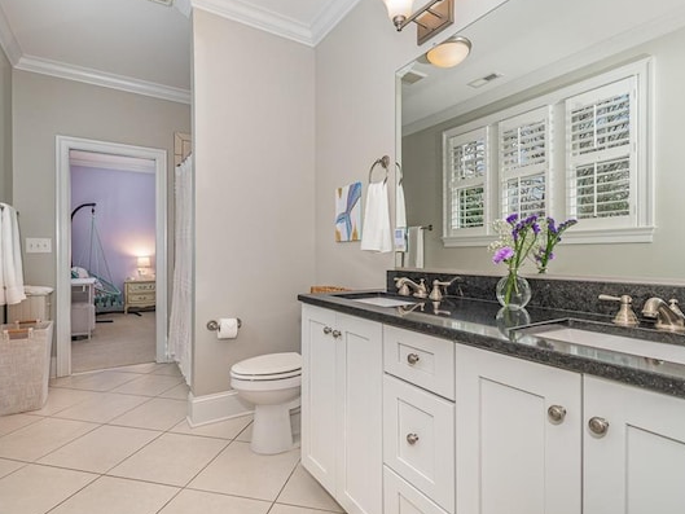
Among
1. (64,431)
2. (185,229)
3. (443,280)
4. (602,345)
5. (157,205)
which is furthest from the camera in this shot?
(157,205)

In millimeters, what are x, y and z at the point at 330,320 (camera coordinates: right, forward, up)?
(-46, 1485, -251)

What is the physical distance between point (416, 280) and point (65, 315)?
3.09 m

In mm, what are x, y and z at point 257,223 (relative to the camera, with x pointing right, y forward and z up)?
(-583, 2556, 230)

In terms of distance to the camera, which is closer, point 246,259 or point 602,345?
point 602,345

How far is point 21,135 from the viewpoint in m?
3.06

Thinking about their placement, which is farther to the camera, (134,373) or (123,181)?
(123,181)

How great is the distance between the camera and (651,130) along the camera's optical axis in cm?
108

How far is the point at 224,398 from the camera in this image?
2409 mm

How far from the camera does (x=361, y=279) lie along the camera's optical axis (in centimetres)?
227

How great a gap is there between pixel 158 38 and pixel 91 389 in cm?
274

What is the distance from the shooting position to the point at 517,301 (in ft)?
4.06

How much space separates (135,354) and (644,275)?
422 centimetres

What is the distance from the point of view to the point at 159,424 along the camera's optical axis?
7.63ft

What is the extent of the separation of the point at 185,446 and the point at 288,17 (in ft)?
9.07

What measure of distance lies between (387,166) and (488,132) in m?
0.59

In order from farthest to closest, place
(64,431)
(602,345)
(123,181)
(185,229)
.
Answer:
(123,181) → (185,229) → (64,431) → (602,345)

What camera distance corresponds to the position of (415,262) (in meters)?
1.90

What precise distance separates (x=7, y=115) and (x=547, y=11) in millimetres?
3666

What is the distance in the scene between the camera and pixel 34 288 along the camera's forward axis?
294 centimetres

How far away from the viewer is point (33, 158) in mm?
3103

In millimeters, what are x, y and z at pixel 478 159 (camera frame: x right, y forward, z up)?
(582, 1607, 416)

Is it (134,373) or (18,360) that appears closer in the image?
(18,360)
